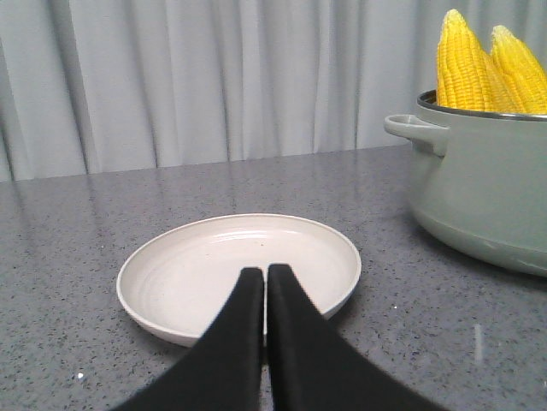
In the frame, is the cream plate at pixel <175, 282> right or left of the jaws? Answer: left
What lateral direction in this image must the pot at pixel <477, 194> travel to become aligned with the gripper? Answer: left
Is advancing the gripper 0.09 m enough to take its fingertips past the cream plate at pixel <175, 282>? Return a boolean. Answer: False
